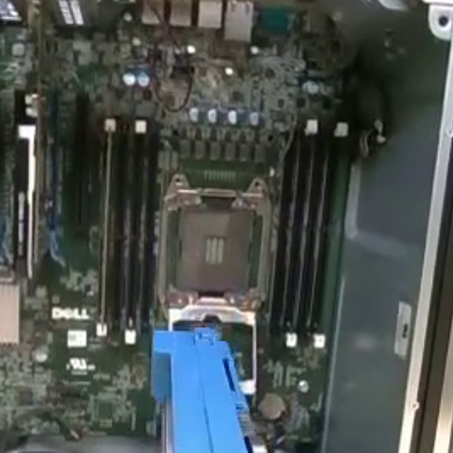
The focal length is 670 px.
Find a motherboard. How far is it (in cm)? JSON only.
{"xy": [95, 189], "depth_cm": 46.7}
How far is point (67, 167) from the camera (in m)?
0.464
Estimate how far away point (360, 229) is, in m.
0.461
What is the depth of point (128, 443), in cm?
52.4
